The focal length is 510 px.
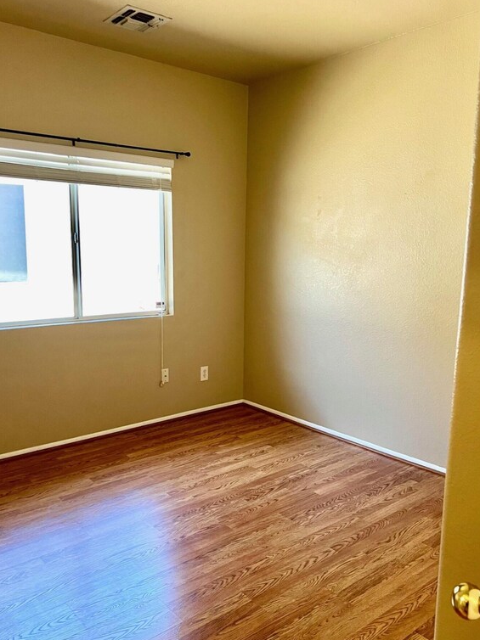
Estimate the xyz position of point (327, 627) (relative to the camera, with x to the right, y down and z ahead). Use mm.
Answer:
(318, 1119, 1859)

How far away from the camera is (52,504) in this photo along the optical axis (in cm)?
271

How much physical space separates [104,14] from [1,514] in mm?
2737

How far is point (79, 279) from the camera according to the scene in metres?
3.47

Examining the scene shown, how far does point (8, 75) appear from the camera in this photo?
9.89ft

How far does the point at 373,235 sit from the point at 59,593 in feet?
8.73

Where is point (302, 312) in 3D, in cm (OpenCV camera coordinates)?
(48, -5, 391)

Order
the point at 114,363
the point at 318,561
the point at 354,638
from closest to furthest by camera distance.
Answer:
the point at 354,638 < the point at 318,561 < the point at 114,363

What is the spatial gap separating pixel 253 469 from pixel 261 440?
52 cm

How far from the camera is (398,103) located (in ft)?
10.4

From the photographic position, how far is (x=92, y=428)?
11.9 ft

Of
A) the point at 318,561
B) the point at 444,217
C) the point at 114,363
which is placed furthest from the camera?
the point at 114,363

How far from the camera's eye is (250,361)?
4.45 metres

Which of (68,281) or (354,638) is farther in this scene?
(68,281)

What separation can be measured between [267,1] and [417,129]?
44.4 inches

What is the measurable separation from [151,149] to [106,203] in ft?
1.64

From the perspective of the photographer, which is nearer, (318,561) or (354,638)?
(354,638)

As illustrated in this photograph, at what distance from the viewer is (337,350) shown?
369 centimetres

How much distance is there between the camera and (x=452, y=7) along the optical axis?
2.75m

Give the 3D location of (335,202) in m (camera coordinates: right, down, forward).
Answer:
(0.66, -0.82, 3.59)

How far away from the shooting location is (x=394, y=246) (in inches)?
129

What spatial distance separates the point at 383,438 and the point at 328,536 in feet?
3.85

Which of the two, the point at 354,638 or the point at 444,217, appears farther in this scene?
the point at 444,217
